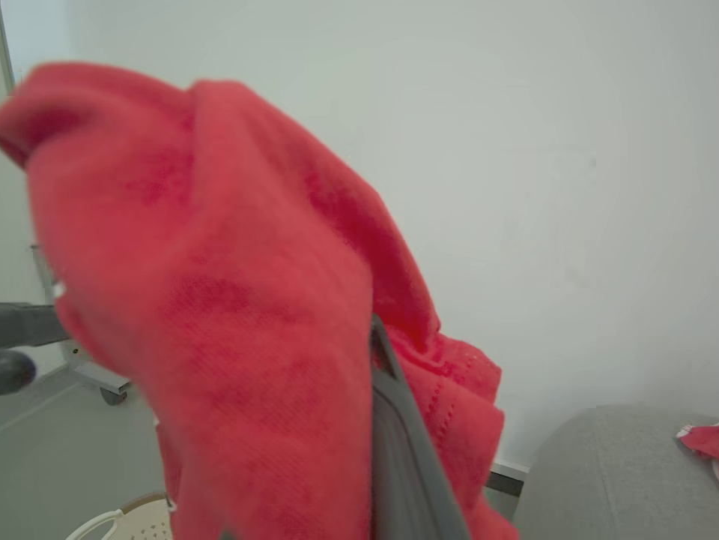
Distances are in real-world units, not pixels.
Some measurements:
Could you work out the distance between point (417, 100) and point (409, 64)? ~5.0 centimetres
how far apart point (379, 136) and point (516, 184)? ~21.5 centimetres
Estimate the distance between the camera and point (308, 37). ~57.0 centimetres
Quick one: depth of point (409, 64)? ~52.7 centimetres
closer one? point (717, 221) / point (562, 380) Point (717, 221)
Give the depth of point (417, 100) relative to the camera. ~53.6 centimetres
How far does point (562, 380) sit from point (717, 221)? ~29.4 centimetres
